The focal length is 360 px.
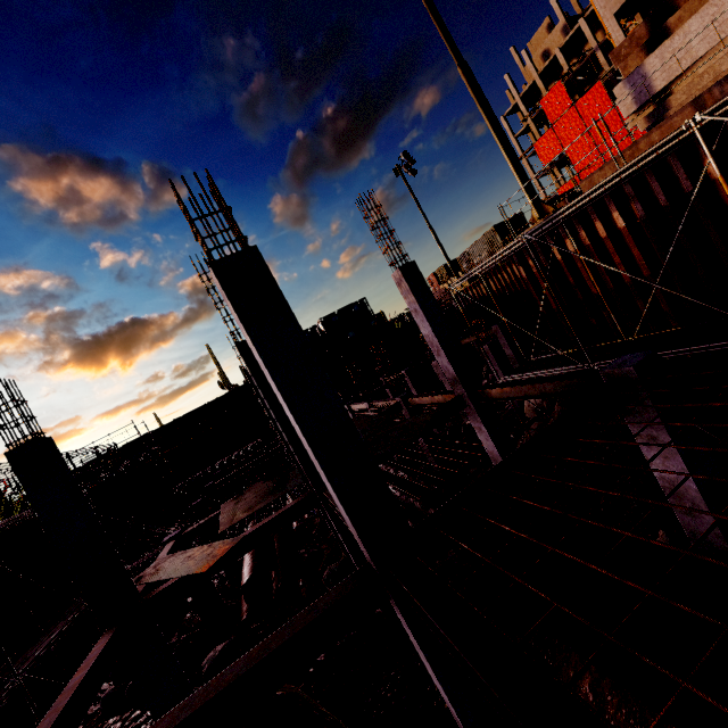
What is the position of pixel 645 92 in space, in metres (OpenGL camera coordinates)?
(7.81, 7.52, -10.09)

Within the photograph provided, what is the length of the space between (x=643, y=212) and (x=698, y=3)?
5544 millimetres

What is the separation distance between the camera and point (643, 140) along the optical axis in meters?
9.09

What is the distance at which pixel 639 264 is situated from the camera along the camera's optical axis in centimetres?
923

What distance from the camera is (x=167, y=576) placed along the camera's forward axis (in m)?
8.61

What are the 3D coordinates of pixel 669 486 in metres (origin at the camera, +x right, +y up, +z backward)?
(5.25, -2.10, -6.26)

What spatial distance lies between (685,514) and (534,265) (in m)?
8.10

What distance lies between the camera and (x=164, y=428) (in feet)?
106

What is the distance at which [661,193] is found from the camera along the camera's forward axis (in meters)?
8.12

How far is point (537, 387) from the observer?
8297 mm

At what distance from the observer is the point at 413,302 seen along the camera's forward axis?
1067cm

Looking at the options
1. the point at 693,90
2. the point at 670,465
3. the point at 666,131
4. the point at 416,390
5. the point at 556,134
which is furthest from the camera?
the point at 556,134

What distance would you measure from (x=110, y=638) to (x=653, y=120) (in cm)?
1799

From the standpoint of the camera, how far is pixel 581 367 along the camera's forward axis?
400 inches

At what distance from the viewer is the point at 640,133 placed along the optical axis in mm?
45188

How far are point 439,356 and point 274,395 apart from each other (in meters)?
4.94

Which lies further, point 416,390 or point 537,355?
point 416,390

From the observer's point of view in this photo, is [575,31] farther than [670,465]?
Yes

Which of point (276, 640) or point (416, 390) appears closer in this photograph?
point (276, 640)

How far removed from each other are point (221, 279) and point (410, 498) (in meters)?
9.22

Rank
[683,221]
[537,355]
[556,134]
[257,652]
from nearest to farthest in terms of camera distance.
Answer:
[257,652] → [683,221] → [537,355] → [556,134]

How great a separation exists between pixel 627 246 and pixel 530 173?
210 feet

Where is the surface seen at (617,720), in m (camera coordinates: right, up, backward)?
(3.97, -5.59, -5.70)
